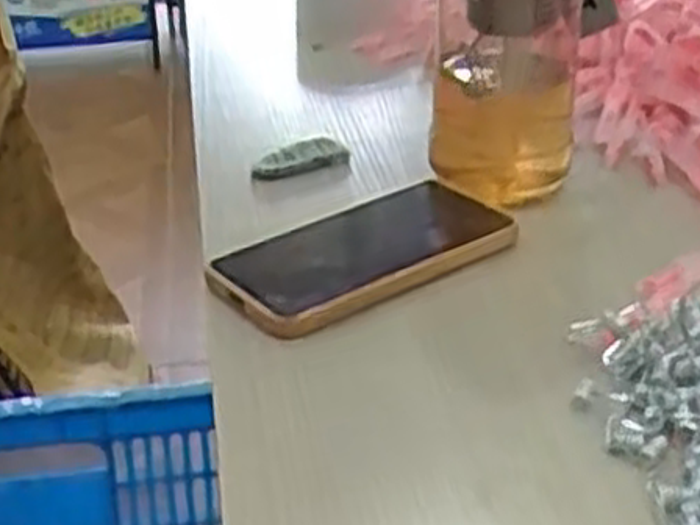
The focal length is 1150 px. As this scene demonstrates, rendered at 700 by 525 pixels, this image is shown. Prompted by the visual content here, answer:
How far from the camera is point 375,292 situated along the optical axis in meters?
0.565

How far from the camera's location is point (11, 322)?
1416mm

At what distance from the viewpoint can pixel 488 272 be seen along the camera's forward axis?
582 mm

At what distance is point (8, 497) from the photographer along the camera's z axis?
42.41 inches

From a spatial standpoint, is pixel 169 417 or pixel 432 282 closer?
pixel 432 282

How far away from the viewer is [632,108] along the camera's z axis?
72.8cm

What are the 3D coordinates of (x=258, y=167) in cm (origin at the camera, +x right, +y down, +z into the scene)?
(-5.5, -5.7, 69.1)

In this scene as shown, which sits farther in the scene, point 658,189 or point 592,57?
point 592,57

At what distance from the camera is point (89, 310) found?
157.4 cm

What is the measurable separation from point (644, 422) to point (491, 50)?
239 mm

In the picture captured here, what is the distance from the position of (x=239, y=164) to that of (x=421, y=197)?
12.1 cm

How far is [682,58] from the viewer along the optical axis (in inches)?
28.43

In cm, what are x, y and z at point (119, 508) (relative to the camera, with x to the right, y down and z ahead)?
(-22.3, 23.7, 111.9)

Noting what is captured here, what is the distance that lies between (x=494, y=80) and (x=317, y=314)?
184 mm

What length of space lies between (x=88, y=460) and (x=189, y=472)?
4.00 inches

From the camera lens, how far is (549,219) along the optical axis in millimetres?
639

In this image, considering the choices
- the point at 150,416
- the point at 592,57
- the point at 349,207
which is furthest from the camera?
the point at 150,416

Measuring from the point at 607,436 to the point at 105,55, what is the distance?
2.494m

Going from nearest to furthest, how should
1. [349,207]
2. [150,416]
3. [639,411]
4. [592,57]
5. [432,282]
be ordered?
[639,411] < [432,282] < [349,207] < [592,57] < [150,416]

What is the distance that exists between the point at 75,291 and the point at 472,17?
1.036 m

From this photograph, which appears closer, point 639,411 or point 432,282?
point 639,411

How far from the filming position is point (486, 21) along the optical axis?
0.616 m

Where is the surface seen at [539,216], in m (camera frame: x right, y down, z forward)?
(0.105, -0.026, 0.643)
